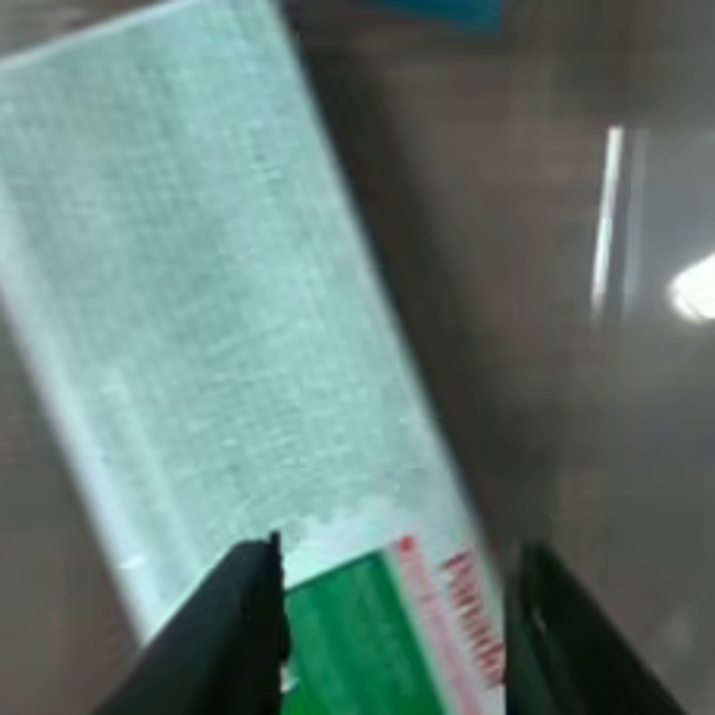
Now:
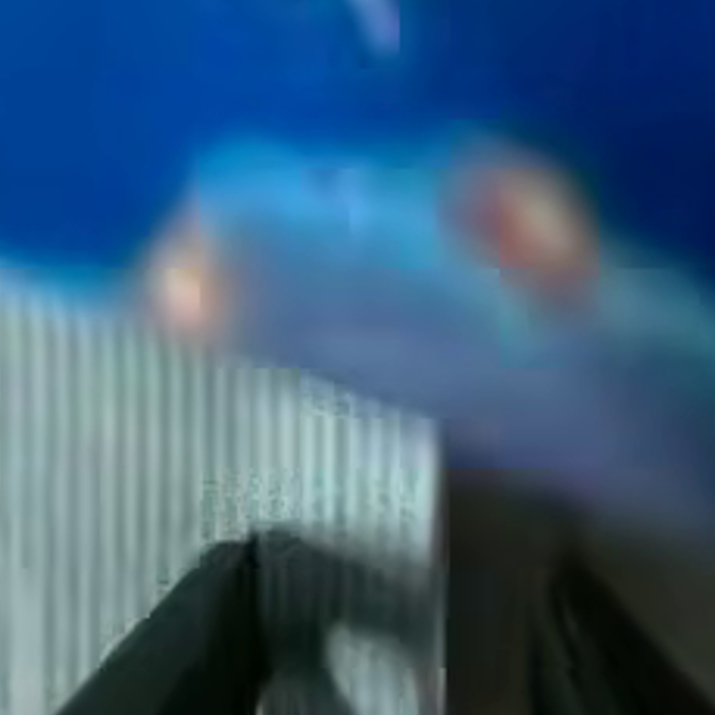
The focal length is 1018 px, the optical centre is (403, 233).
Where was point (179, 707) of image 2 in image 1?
on the gripper
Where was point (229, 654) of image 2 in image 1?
on the gripper
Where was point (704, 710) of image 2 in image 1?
on the gripper
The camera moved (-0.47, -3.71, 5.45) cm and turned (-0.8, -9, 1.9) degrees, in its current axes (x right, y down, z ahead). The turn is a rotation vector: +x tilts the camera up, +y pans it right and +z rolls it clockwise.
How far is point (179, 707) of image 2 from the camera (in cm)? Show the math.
Same point in image 1: it moves with the camera, so can't triangulate
Estimated depth ≈ 6.6 cm
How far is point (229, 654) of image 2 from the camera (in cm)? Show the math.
Same point in image 1: it moves with the camera, so can't triangulate
Estimated depth ≈ 8.0 cm
